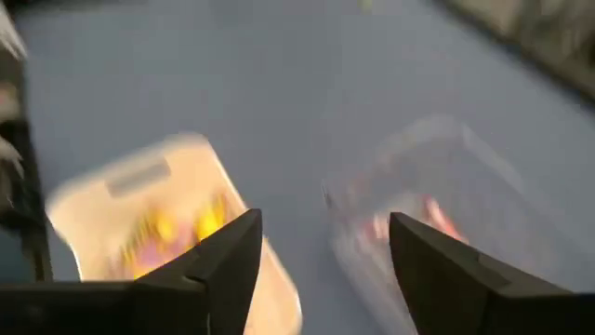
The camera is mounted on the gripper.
The spot at (x=298, y=60) lies at roughly 19.2 inches from the camera.
The distance from the camera to the spot at (x=472, y=287) comes out to 2.5 inches.
From the viewpoint of this photo, the spot at (x=53, y=274) is 11.4 inches away.
